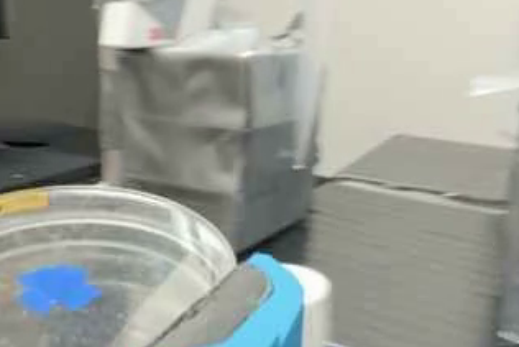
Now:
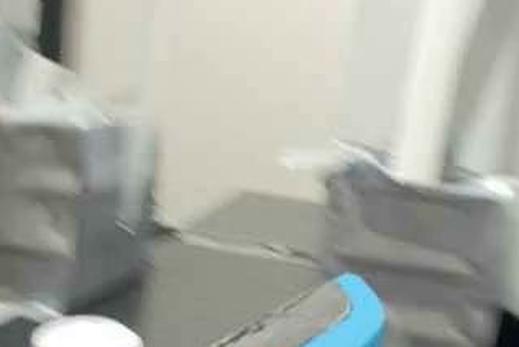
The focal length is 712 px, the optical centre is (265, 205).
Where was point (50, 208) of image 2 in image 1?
[215, 145]
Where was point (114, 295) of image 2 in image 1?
[276, 238]
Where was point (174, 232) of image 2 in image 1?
[334, 179]
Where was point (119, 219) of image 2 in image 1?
[286, 158]
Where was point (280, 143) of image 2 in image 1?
[433, 77]
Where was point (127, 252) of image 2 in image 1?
[292, 194]
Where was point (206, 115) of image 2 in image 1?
[353, 51]
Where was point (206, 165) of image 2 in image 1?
[353, 103]
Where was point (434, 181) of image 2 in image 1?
out of view
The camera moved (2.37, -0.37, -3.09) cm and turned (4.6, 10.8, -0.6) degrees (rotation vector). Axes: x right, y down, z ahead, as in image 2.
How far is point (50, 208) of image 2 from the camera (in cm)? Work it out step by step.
Match in image 1: (215, 145)
Lens distortion: small
With the camera's turn undone = (215, 145) rotated by (-4.6, -10.8, 0.6) degrees = (77, 200)
Disparity in x = 77 - 50 = 27 px
Pixels from centre = 77 - 265 = -188 px
Depth = (focal length * move right - pixels from centre * move ahead) / disparity = (712 * 2.37 - (-188) * (-3.09)) / 27 = (1687.44 - 580.92) / 27 = 1106.52 / 27 = 41.0 cm
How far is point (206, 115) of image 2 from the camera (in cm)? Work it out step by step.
Match in image 1: (353, 51)
Lens distortion: small
With the camera's turn undone = (353, 51) rotated by (-4.6, -10.8, 0.6) degrees = (219, 111)
Disparity in x = 219 - 206 = 13 px
Pixels from centre = 219 - 265 = -46 px
Depth = (focal length * move right - pixels from centre * move ahead) / disparity = (712 * 2.37 - (-46) * (-3.09)) / 13 = (1687.44 - 142.14) / 13 = 1545.3 / 13 = 118.9 cm
